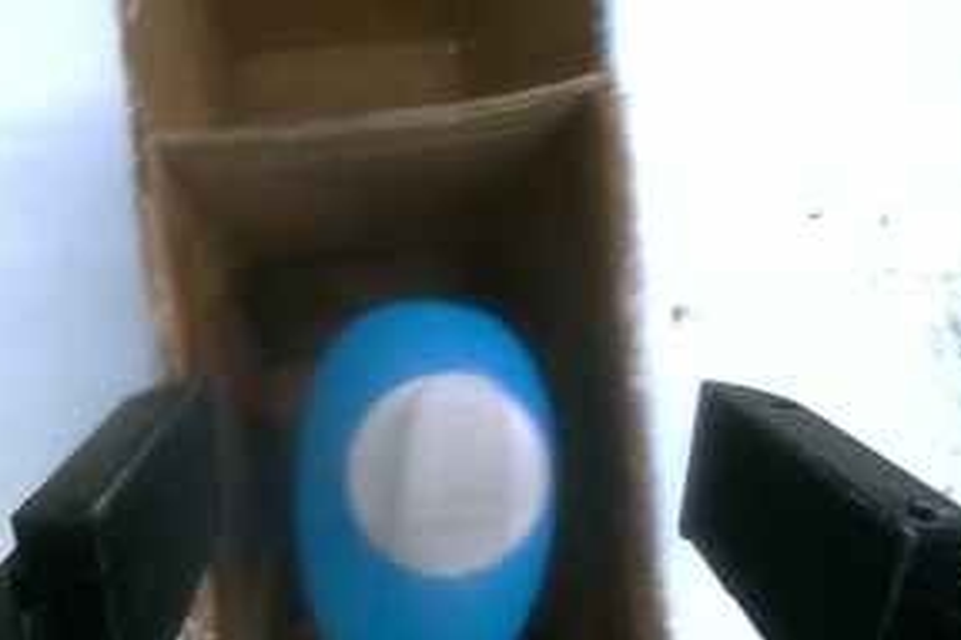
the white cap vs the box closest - the white cap
